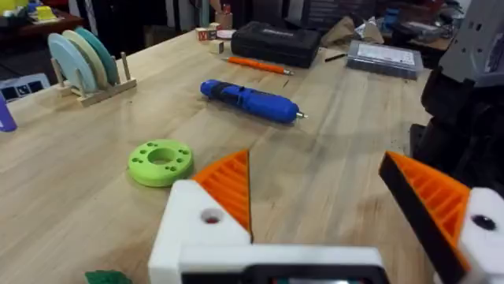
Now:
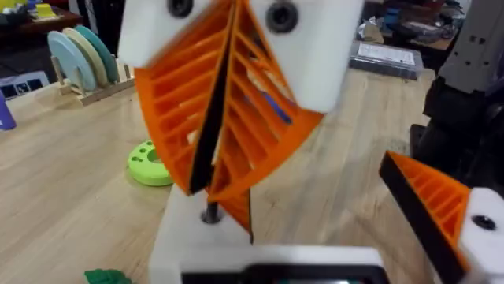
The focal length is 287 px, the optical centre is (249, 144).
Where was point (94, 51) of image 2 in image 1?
[94, 53]
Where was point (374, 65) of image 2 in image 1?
[374, 65]
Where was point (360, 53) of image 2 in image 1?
[359, 53]
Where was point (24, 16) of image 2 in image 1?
[25, 18]
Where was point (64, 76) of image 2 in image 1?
[65, 78]
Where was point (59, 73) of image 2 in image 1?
[59, 75]
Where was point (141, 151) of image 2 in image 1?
[141, 152]
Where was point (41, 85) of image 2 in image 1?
[41, 87]
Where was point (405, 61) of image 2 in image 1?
[404, 61]
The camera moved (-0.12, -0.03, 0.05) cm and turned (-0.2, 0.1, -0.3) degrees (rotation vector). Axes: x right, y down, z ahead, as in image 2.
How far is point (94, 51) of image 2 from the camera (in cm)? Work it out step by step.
In image 1: (94, 53)
Lens distortion: small
With the camera's turn undone = (94, 53) rotated by (0.2, -0.1, 0.3) degrees = (94, 51)
Parallax in x = 94 - 94 = 0 px, too small to triangulate
Depth by eye ≈ 52.1 cm
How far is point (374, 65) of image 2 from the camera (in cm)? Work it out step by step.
In image 1: (374, 65)
Lens distortion: small
With the camera's turn undone = (374, 65) rotated by (0.2, -0.1, 0.3) degrees = (374, 65)
Parallax in x = 374 - 374 = 0 px, too small to triangulate
Depth by eye ≈ 78.2 cm
